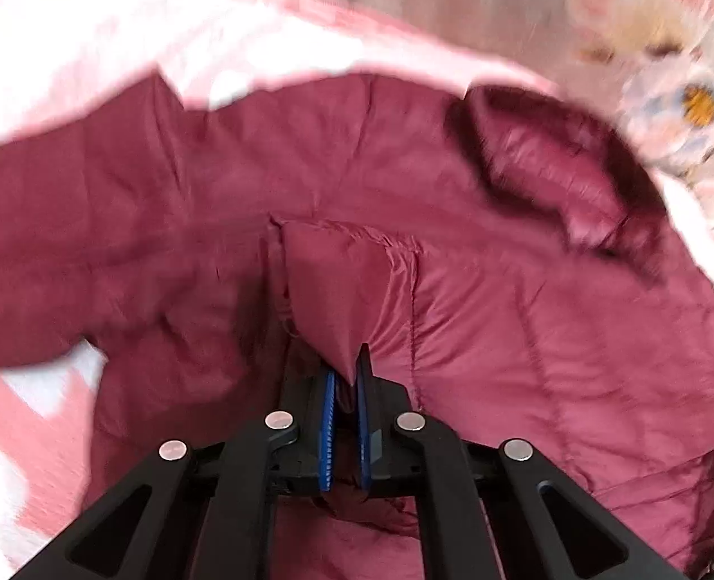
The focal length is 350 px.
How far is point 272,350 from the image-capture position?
14.3 cm

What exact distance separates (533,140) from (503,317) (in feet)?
0.588

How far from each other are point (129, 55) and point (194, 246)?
19.4cm

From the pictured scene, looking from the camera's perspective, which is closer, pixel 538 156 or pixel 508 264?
pixel 508 264

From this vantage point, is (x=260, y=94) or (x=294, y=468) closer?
(x=294, y=468)

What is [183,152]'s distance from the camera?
165 mm

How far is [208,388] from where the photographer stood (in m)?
0.129

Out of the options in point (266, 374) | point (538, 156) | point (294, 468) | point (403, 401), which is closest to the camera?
point (294, 468)

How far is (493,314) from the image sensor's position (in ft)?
0.585

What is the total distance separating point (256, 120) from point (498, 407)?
0.221 m

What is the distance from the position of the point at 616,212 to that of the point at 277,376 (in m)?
0.320

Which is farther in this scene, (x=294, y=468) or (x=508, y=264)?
(x=508, y=264)

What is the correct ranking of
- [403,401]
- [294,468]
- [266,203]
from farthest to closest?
1. [266,203]
2. [403,401]
3. [294,468]

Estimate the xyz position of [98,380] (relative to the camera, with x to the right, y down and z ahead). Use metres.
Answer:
(-0.119, 0.045, 0.124)

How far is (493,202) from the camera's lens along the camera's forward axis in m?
0.223

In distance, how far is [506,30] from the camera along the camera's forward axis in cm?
27.6

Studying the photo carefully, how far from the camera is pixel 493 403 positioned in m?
0.153

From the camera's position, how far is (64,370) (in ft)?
0.398

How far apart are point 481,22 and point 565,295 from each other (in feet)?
0.993

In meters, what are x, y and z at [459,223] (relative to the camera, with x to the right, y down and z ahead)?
(0.064, -0.041, 0.206)

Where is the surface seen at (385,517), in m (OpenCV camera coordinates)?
(0.012, 0.090, 0.115)

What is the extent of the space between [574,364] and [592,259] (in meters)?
0.104

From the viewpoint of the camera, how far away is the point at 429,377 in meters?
0.154
